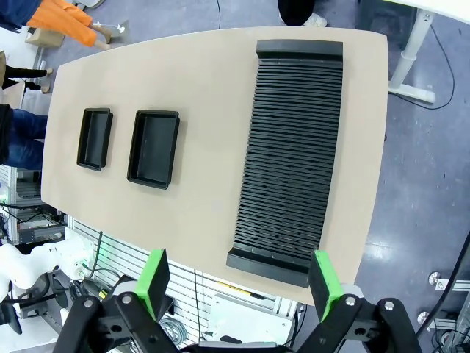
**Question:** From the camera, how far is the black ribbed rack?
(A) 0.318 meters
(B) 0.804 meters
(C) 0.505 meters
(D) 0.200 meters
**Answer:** C

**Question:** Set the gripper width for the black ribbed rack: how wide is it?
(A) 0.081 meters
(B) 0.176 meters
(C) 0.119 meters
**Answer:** B

